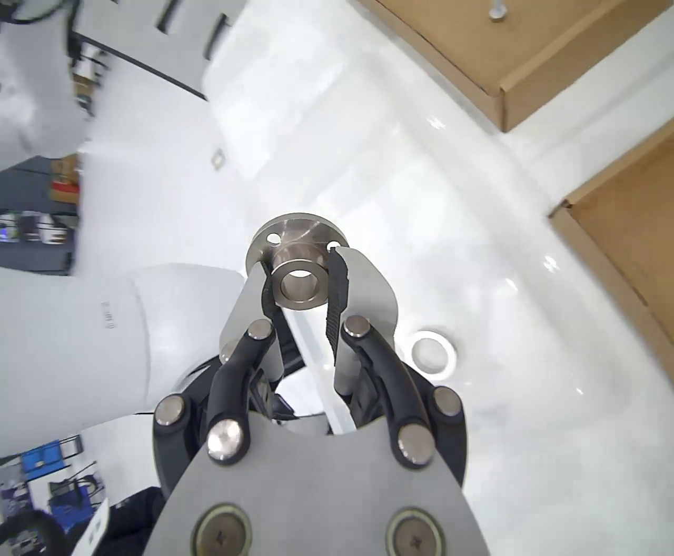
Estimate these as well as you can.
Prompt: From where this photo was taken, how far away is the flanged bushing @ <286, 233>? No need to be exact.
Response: 12 centimeters

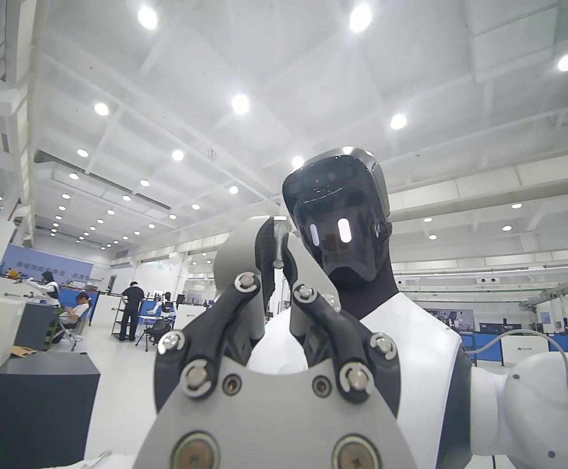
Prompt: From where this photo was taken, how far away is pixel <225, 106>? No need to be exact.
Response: 279 centimeters

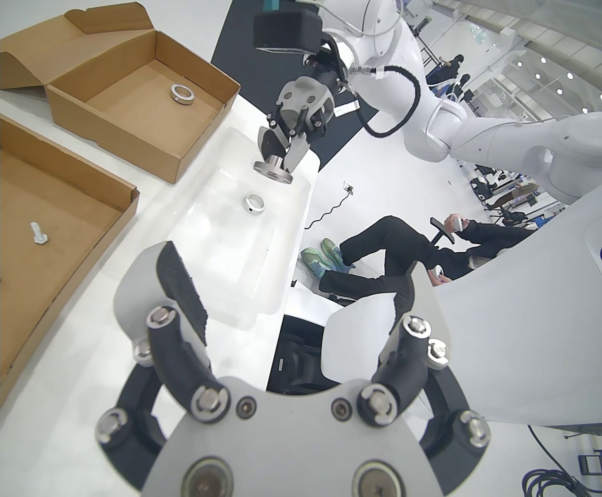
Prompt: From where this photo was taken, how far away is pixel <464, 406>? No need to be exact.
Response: 7 centimeters

